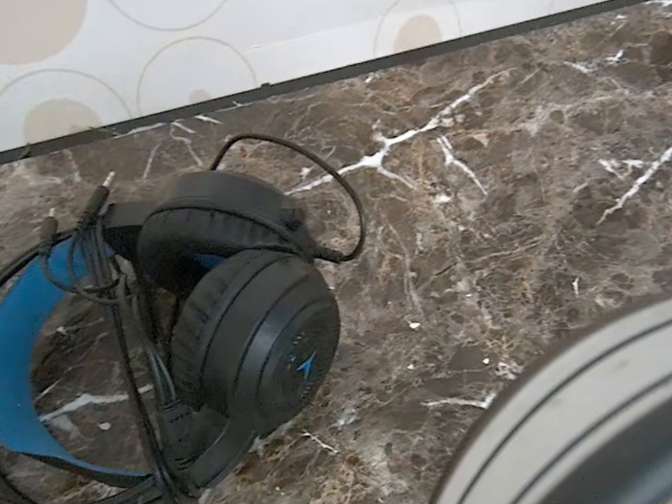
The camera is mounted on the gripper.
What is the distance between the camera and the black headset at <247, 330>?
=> About 29.1cm.
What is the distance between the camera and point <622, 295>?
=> About 41.9cm.
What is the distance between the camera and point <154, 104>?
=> About 53.6cm.
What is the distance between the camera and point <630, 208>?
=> About 46.9cm.
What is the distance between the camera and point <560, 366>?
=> About 7.6cm.
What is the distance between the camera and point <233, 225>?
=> About 32.9cm.
